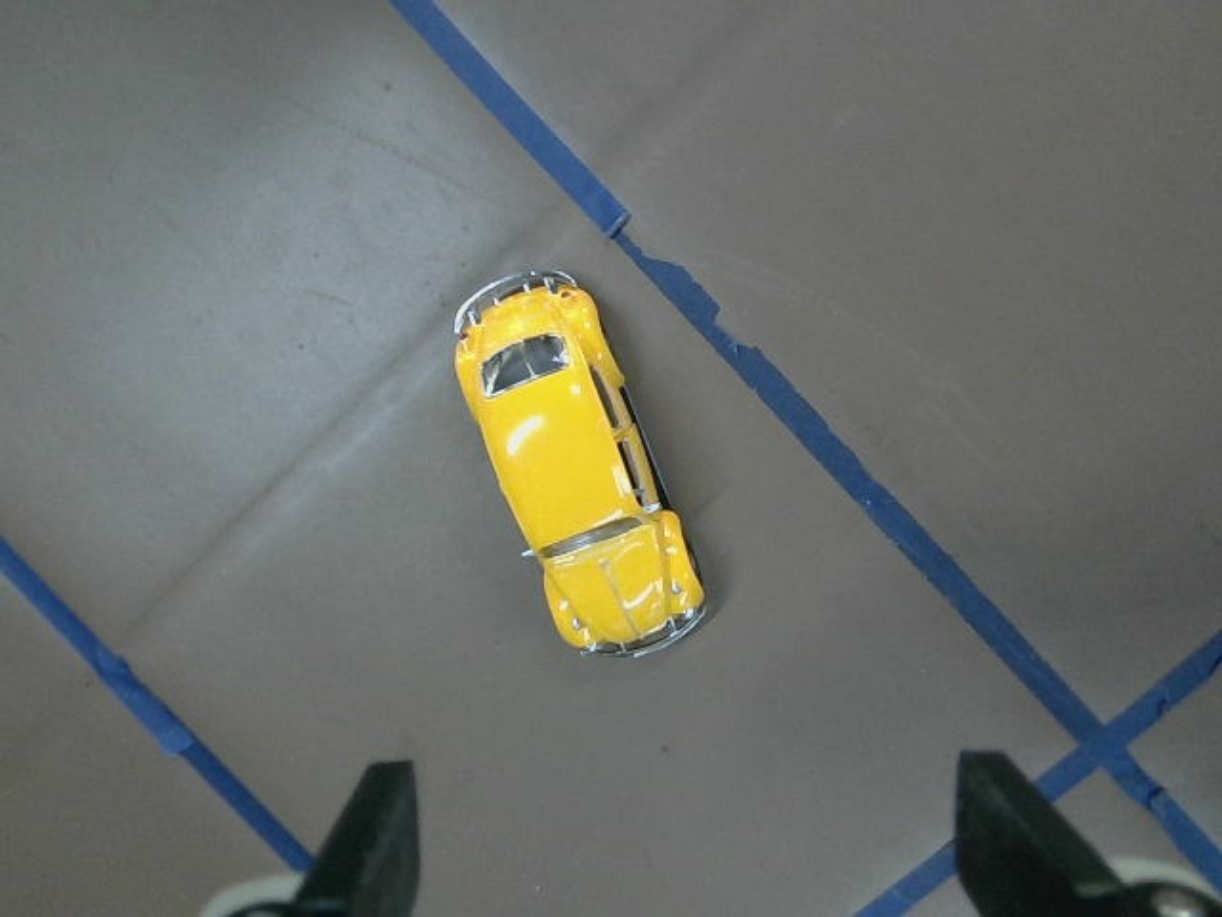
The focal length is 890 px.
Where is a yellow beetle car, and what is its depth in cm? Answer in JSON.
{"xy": [541, 381], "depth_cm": 25.5}
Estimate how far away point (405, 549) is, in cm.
30.6
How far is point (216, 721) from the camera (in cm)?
32.1
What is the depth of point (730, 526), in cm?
29.5
